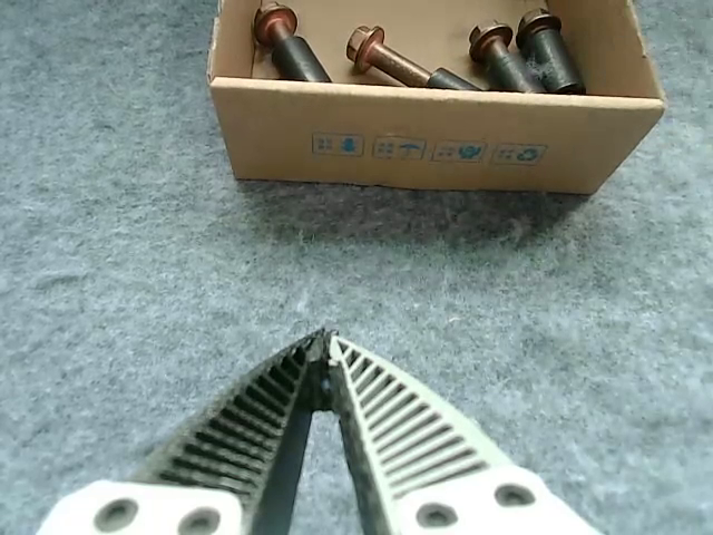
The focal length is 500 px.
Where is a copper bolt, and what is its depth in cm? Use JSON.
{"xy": [275, 21], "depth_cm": 22.2}
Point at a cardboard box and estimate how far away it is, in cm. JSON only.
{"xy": [380, 133], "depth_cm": 17.7}
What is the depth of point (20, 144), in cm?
20.7
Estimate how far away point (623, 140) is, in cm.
18.0
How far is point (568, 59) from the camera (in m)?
0.22
